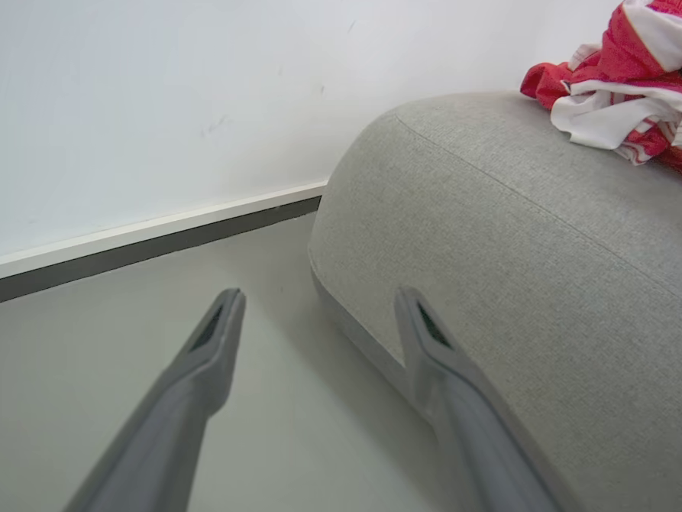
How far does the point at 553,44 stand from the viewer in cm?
106.4

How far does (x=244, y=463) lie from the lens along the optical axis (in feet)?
1.282

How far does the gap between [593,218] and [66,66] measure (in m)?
0.507

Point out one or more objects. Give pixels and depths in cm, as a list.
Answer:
- grey seat [547,283]: 30.1 cm
- white wall [50,93]: 36.0 cm

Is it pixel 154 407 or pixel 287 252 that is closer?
pixel 154 407

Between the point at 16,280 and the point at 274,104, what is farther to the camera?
the point at 274,104

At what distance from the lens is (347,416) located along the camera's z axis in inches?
18.51

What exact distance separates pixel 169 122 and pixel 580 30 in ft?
4.038

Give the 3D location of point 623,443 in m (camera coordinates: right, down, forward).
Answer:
(0.212, 0.141, 0.281)

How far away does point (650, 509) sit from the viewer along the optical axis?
0.277 m

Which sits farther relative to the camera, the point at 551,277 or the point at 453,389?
the point at 551,277

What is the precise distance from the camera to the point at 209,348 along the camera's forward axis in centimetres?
8.2

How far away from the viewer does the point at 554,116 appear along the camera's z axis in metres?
0.391

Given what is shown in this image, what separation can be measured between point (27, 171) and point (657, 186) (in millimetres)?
627

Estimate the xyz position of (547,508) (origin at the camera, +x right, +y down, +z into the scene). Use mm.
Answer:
(30, 37, 54)

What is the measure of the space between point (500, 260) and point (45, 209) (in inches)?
19.90

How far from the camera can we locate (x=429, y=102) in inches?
16.48

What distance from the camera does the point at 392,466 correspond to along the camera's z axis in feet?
1.434
